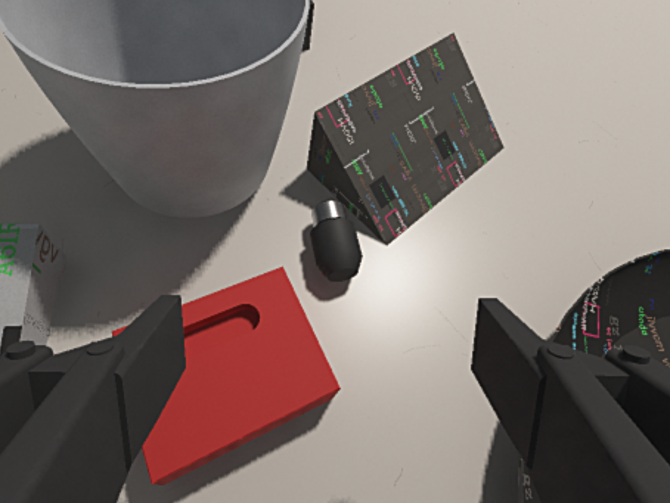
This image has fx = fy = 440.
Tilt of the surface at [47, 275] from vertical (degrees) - 0 degrees
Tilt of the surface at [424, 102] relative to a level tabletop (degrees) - 35 degrees
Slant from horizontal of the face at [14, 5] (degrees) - 87 degrees
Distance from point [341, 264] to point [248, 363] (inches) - 2.3 inches
